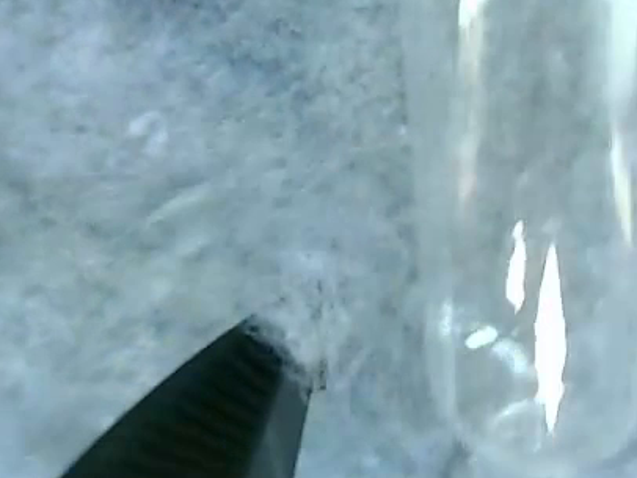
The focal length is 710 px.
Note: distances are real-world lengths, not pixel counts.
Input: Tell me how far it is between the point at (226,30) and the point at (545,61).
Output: 6.0 cm
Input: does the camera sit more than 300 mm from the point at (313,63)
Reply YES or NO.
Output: NO
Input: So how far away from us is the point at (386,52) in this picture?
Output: 13.0 cm
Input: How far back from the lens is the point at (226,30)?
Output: 13.0 cm
